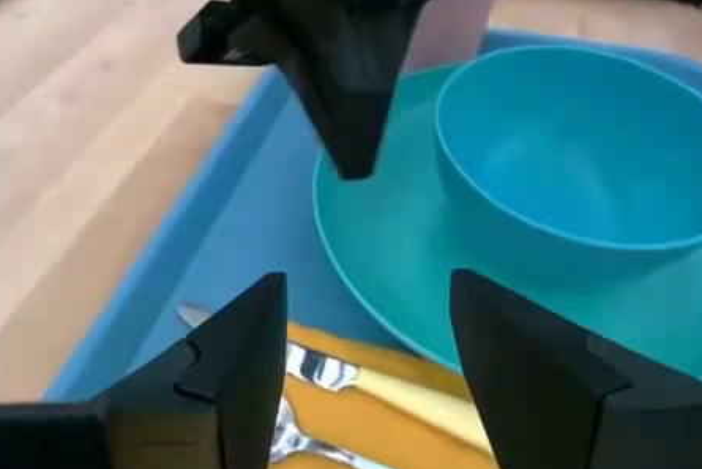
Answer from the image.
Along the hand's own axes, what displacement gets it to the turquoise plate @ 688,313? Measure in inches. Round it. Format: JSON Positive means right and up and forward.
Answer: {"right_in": 7, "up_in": -4, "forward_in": 5}
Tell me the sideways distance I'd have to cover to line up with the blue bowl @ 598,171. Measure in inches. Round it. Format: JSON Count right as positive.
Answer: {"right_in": 6}
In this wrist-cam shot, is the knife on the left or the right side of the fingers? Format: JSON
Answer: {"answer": "right"}
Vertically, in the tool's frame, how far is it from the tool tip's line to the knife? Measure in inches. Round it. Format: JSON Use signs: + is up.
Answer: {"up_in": -5}
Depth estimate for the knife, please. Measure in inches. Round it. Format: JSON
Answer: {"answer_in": 9}
